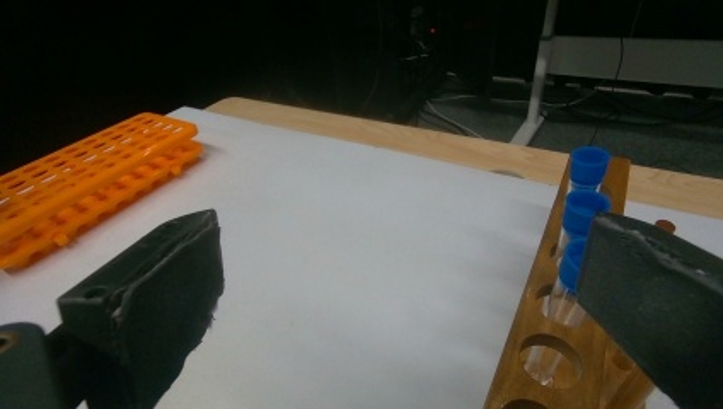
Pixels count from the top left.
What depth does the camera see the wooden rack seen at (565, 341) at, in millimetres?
About 148 millimetres
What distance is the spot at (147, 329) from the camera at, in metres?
About 0.062 metres
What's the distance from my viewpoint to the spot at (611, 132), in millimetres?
About 1564 millimetres
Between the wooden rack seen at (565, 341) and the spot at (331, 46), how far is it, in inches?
About 61.9 inches
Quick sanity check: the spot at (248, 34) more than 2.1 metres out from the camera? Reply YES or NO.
NO
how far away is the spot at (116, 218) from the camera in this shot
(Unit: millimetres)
About 405 millimetres
